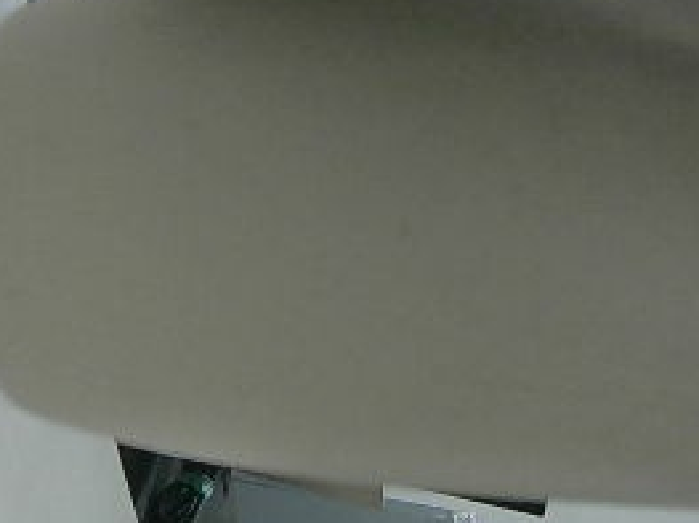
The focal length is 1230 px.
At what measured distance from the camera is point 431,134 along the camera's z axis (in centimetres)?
11.0

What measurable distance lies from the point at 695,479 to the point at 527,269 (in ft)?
0.082

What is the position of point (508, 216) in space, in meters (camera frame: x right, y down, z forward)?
(0.014, -0.004, 0.108)

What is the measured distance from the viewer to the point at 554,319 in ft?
0.353

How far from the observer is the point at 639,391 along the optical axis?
0.353ft

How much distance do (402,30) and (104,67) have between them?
3.2 cm

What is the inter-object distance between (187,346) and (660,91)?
5.1 cm

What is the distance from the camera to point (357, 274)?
0.113 meters

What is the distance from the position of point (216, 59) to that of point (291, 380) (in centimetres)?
3.2

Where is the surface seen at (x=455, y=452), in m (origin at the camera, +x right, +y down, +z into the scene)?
(0.010, 0.018, 0.117)

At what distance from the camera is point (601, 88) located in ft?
0.351

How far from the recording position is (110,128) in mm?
123

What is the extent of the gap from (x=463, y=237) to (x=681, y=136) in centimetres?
2.1

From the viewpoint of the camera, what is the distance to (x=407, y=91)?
112 mm

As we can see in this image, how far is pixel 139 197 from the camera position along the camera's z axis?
120mm

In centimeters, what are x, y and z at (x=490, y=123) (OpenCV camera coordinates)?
(1.3, -1.2, 10.9)

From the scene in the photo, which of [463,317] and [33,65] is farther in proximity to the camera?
[33,65]

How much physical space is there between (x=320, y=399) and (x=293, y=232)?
16 mm

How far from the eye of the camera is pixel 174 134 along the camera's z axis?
12.0 centimetres

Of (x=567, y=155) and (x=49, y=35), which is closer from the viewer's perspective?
(x=567, y=155)
